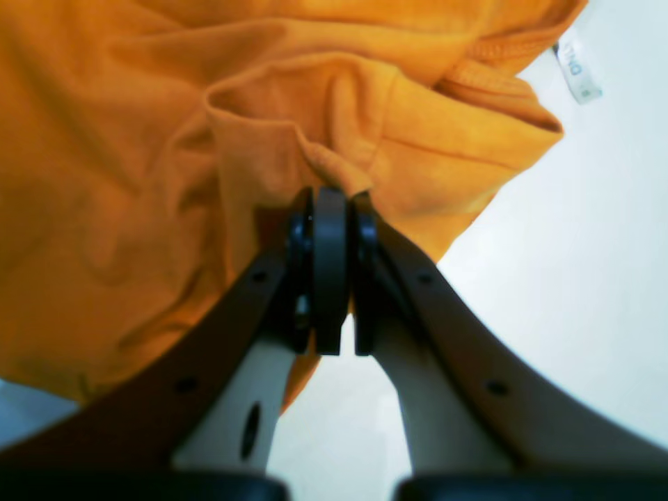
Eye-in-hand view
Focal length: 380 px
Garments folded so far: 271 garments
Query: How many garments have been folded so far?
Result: So far, 271 garments have been folded.
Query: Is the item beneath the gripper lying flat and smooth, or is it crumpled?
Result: Crumpled
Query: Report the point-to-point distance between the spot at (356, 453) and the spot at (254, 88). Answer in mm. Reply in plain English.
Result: Going straight from the spot at (356, 453) to the spot at (254, 88) covers 182 mm.
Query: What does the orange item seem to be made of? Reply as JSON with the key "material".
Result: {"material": "fabric"}
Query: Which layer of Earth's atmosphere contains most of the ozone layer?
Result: The stratosphere
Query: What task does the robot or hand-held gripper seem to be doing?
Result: It seems to be handling a piece of orange cloth on a white surface.
